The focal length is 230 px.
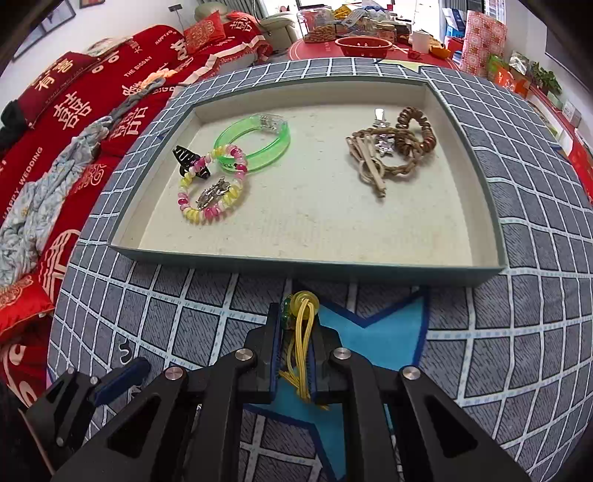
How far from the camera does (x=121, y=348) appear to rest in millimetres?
150

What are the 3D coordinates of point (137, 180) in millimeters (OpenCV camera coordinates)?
(-154, -73, 184)

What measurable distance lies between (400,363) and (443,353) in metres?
0.028

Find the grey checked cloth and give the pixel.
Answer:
(519, 333)

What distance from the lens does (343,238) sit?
0.470ft

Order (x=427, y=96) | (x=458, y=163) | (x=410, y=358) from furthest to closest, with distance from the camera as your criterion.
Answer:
(x=427, y=96) > (x=458, y=163) > (x=410, y=358)

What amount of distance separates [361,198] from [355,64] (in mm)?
304

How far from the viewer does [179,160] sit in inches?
7.19

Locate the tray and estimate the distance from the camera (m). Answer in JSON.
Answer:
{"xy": [307, 268], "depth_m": 0.115}

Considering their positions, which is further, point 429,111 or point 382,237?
point 429,111

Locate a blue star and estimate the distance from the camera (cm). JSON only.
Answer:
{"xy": [389, 333], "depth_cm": 11.4}

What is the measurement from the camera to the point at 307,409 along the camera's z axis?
0.107 m

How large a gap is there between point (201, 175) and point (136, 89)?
160.1 centimetres

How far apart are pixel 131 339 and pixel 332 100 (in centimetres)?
30.9

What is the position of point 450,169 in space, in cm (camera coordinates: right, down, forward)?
(13.4, -7.0, 14.7)

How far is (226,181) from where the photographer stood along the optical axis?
17.8cm

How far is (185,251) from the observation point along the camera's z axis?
171 millimetres

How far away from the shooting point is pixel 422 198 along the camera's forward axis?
0.466 feet

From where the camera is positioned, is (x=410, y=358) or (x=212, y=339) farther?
(x=212, y=339)

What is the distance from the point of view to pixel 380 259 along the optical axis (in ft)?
0.434
